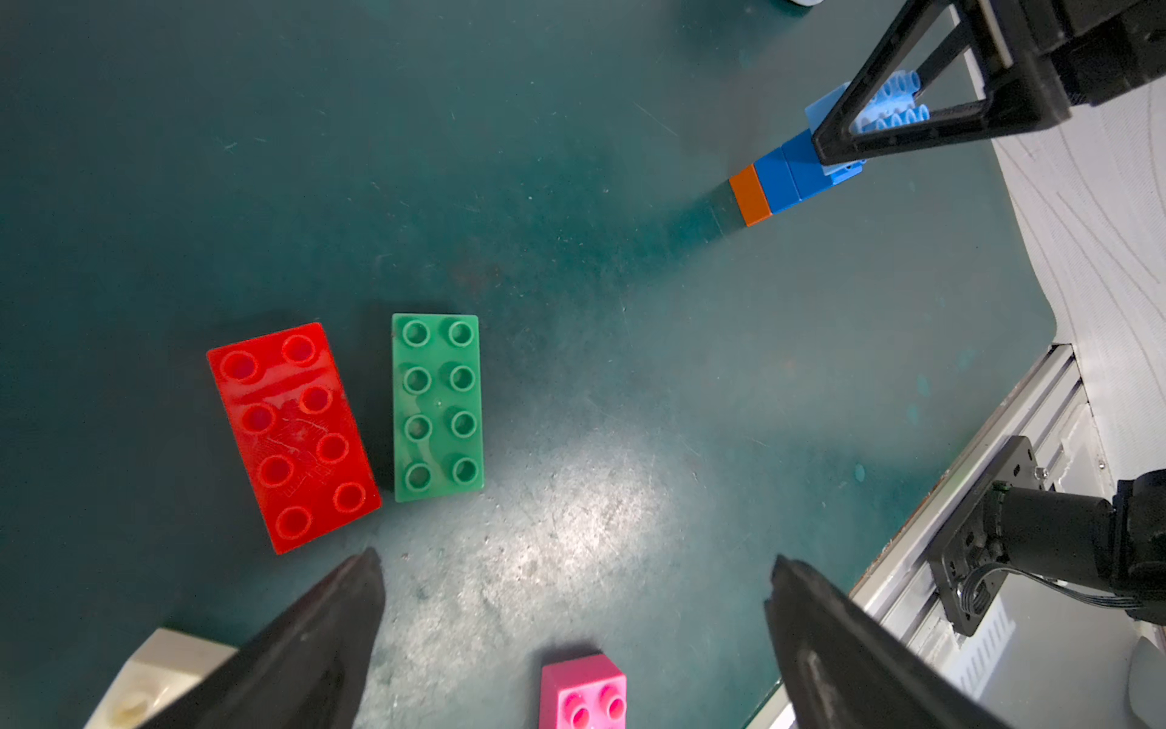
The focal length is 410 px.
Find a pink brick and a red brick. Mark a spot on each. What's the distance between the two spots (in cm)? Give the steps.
Pink brick: at (583, 690), depth ~ 16.1 cm
Red brick: at (293, 435), depth ~ 13.2 cm
Difference in the image plane ~ 13.7 cm
Depth difference = 16.1 - 13.2 = 2.9 cm
Distance = sqrt(difference in the image plane**2 + depth difference**2) = sqrt(13.7**2 + 2.9**2) = 14.0 cm
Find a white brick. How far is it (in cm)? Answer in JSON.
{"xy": [161, 679], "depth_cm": 11.2}
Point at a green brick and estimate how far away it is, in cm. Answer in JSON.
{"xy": [438, 407], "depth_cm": 15.1}
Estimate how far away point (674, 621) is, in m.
0.204
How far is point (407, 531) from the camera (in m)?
0.158
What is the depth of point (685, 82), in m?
0.250
